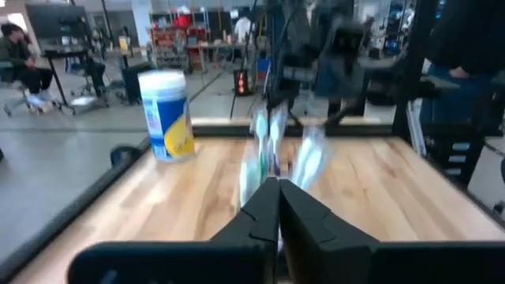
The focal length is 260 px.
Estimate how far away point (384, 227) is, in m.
0.447
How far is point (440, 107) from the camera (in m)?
0.899
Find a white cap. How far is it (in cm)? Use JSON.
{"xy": [156, 80], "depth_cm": 59.1}
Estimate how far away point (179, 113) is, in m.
0.647
